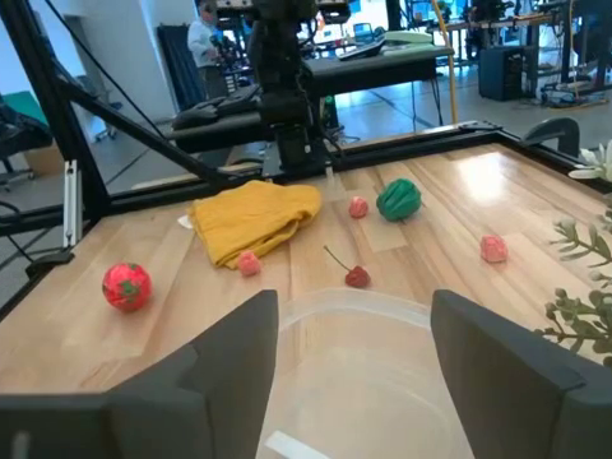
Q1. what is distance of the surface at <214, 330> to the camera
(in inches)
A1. Looking through the camera, the surface at <214, 330> is about 3.2 in away.

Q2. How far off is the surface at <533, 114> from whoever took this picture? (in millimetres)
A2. Seen from the camera, the surface at <533, 114> lies at a depth of 3680 mm.

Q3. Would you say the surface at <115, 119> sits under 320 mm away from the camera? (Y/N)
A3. N.

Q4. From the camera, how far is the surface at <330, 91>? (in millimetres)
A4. The depth of the surface at <330, 91> is 1037 mm.

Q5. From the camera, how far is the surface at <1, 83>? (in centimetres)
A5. Looking through the camera, the surface at <1, 83> is about 403.7 cm away.

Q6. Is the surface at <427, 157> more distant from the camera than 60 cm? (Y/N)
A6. Y.

